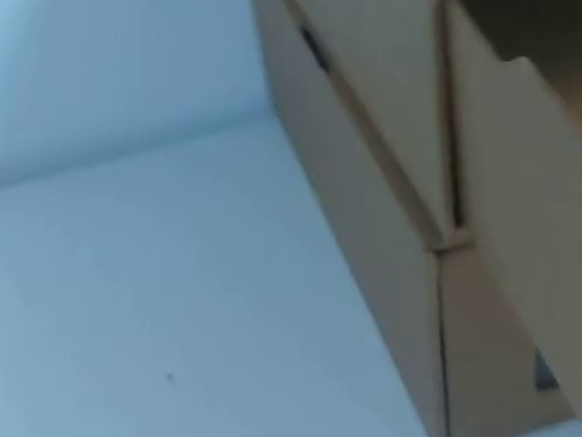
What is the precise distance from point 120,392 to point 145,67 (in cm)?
23.5

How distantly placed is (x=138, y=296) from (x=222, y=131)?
0.536 feet

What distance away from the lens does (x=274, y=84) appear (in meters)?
0.722

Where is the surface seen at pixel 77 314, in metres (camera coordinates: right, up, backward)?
(-0.121, -0.055, -0.639)

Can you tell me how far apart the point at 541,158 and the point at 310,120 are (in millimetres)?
301

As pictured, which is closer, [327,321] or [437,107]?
[437,107]

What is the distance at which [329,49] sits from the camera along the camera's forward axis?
0.540m

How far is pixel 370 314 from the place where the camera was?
2.005ft

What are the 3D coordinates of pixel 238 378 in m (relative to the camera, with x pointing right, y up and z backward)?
(-0.028, -0.085, -0.587)

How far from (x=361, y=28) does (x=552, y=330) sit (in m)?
0.160

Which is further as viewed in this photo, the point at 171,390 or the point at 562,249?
the point at 171,390

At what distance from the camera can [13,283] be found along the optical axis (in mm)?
665

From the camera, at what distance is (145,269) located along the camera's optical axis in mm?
662

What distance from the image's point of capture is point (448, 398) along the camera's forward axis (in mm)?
499

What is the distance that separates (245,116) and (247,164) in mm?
57

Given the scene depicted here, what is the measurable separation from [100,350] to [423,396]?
189mm

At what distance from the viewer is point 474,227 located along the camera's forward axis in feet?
1.371

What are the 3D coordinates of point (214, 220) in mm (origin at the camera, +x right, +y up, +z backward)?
(-47, -1, -688)

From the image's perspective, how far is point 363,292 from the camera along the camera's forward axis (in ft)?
2.006

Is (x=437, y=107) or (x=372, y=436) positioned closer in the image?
(x=437, y=107)

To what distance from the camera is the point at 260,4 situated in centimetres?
68.8
